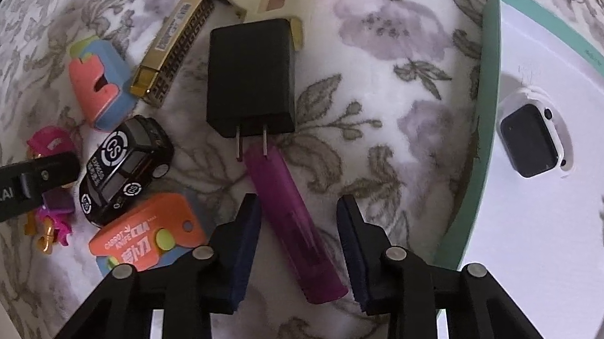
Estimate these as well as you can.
If arms enter from the left and right edges of the photo and the nearer arm always does the grasp, should the right arm take the teal-rimmed white box lid?
Answer: yes
If this photo were rotated 90 degrees counterclockwise, would the smartwatch be below or above the black toy car?
Answer: above
To pass between the purple lighter and the smartwatch without going around either, which side of the smartwatch should the fingers skim past, right or left?
Answer: left
From the camera's view, a person staring at the teal-rimmed white box lid hears 'look at the harmonica'. Which way do they turn, left or right?
Answer: left
Were this image turned on its side counterclockwise, would the purple lighter be shown above or below the black toy car?
Answer: above
Which way does the harmonica travel if it's shoved outward, away from the photo's middle, left or right?
Answer: left
